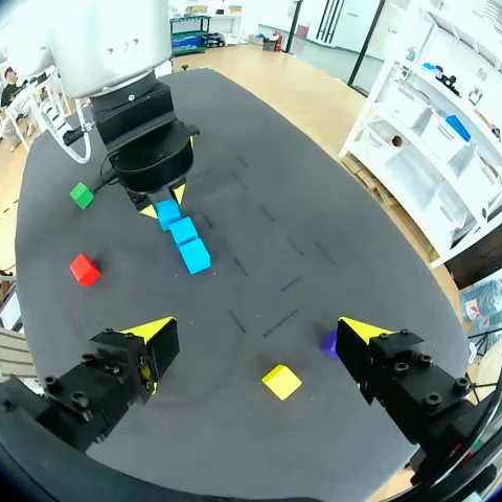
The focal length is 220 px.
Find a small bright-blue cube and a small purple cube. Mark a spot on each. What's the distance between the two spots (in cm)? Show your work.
Small bright-blue cube: pixel (194, 251), depth ≈ 26.0 cm
Small purple cube: pixel (328, 347), depth ≈ 24.2 cm
Gap across the image ≈ 20.2 cm
Depth gap = 26.0 - 24.2 = 1.8 cm
Total distance = √(gap across the image² + depth gap²) = √(20.2² + 1.8²) = 20.3 cm
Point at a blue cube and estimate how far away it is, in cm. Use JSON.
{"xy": [182, 230], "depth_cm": 27.1}
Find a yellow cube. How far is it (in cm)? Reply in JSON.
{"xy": [280, 381], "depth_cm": 20.5}
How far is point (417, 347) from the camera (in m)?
0.06
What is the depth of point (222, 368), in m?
0.23
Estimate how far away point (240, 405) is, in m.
0.21
